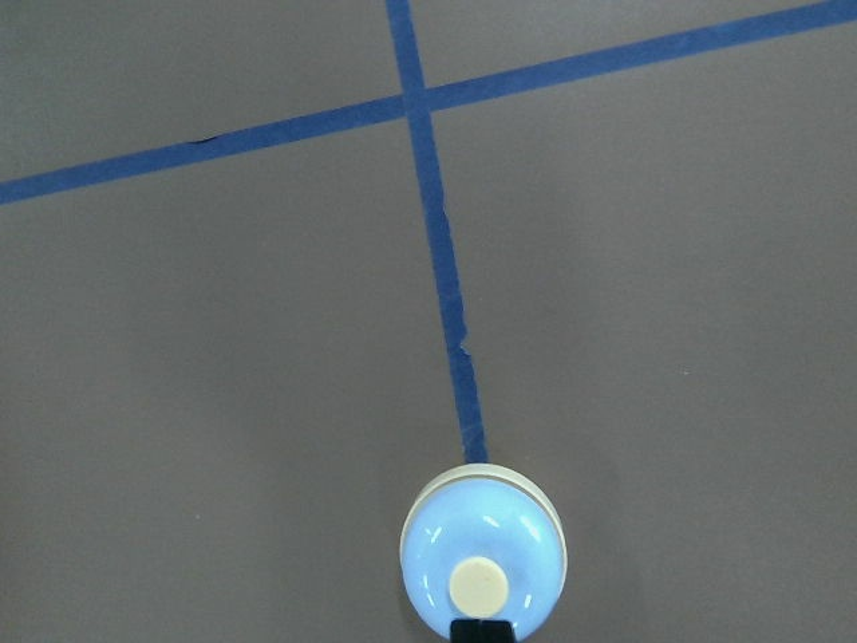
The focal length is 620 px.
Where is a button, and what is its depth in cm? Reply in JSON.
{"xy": [477, 584], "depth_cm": 19.7}
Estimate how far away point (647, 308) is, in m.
0.242
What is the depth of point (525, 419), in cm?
24.8
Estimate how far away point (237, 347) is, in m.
0.264
